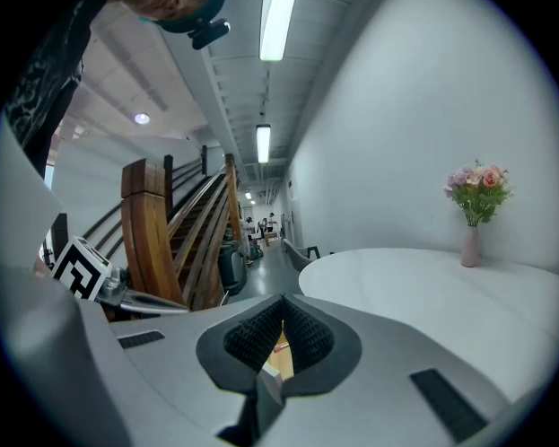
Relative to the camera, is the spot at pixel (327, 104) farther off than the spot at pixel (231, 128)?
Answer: nope
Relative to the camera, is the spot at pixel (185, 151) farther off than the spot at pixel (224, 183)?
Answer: yep
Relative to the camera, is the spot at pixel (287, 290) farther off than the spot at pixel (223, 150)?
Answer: nope
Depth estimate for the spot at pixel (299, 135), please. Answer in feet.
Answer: 6.8
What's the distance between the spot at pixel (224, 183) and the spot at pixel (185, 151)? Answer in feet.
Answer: 8.7
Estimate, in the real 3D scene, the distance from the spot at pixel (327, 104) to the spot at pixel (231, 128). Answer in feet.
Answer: 5.1
